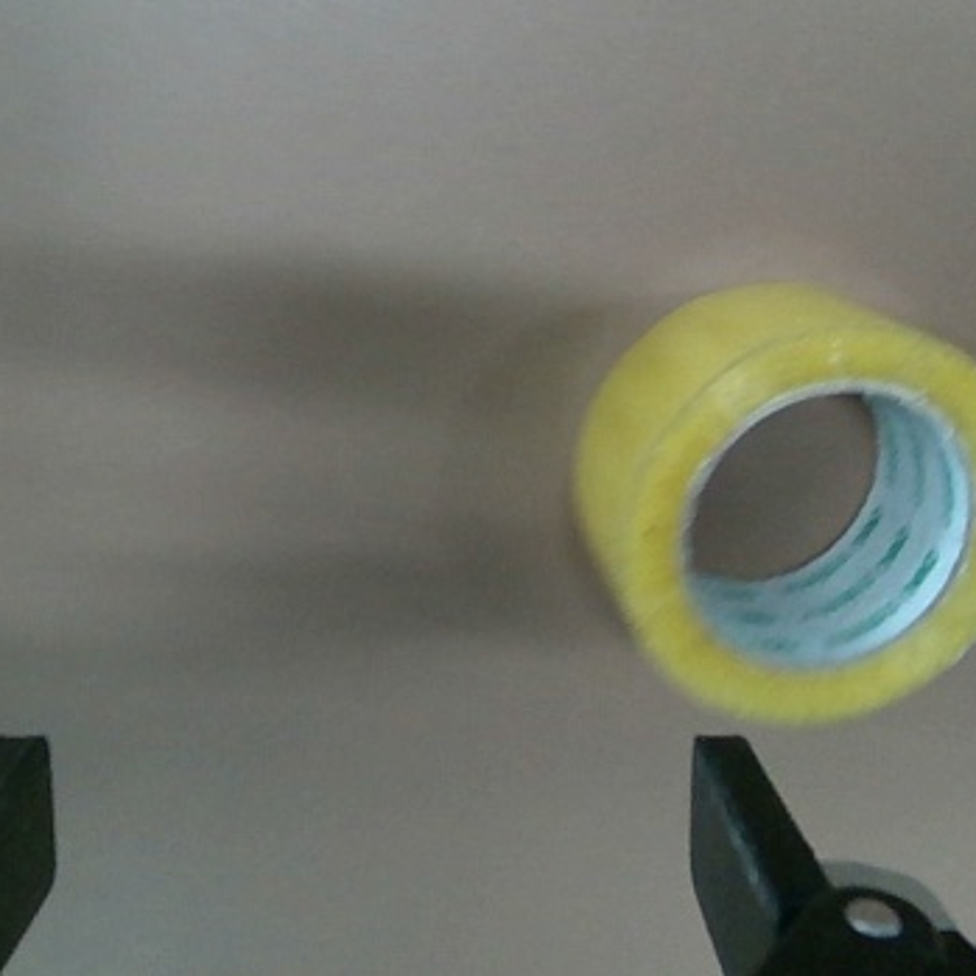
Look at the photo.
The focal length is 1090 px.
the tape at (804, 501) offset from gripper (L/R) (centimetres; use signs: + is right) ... 11.8
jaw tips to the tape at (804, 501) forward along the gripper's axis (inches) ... 6.2
